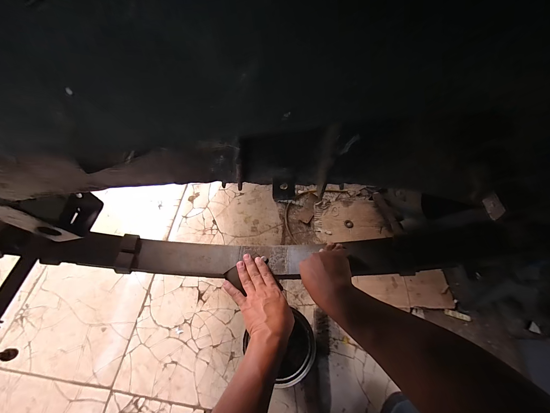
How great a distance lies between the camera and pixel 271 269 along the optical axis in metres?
0.48

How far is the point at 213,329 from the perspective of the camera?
2.203 ft

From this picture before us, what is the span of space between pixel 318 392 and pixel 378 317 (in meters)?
0.42

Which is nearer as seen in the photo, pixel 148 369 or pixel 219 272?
pixel 219 272

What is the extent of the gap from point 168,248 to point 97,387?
0.48 metres

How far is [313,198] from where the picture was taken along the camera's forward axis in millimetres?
828

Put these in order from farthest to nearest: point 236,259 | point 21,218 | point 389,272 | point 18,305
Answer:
point 18,305 → point 236,259 → point 389,272 → point 21,218

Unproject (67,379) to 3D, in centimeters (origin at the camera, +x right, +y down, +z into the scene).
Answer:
(-56.4, 47.0, 64.9)

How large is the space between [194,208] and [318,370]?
0.64 meters

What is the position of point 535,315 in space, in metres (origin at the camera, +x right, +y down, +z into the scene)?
(0.652, 0.274, 0.597)

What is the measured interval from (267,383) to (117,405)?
555 millimetres

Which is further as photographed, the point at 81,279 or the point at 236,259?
the point at 81,279

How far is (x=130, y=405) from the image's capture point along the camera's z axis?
602 millimetres

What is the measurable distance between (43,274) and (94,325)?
299 millimetres

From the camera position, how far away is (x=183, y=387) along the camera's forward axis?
1.959 feet

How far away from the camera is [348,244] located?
48.4cm

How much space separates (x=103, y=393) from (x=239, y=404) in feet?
1.89

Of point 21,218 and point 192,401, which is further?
point 192,401

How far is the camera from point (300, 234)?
790 mm

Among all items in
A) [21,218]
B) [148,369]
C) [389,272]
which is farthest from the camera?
[148,369]

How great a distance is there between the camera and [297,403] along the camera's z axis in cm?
56.1

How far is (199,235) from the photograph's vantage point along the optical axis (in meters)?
0.83

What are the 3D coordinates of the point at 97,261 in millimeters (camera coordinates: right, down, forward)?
(-335, 104, 449)
